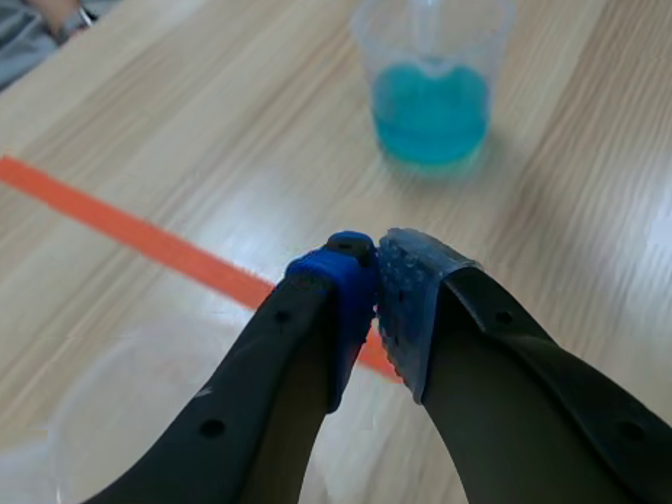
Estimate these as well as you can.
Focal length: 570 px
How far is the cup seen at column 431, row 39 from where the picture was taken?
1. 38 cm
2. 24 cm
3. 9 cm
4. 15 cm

1. 38 cm

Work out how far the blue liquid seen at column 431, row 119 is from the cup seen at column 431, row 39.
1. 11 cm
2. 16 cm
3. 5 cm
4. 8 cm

4. 8 cm

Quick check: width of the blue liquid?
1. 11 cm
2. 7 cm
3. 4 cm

2. 7 cm

